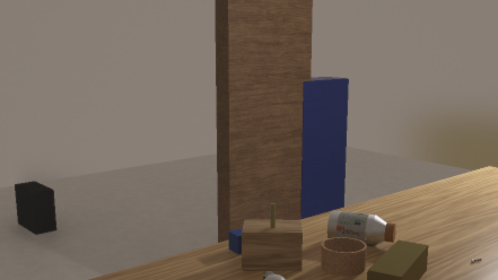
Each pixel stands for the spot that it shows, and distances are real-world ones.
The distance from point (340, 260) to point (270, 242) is 4 inches.
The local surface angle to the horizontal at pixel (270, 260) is 90°.
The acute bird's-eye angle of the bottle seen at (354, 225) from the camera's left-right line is 22°.
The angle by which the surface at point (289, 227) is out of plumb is 89°.
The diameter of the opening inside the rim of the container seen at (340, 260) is 2 inches.
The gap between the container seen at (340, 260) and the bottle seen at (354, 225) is 2 inches.
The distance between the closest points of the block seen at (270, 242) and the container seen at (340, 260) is 1 inch.
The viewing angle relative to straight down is 80°.
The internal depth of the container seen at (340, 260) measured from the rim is 1 inch.
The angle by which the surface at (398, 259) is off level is 0°.
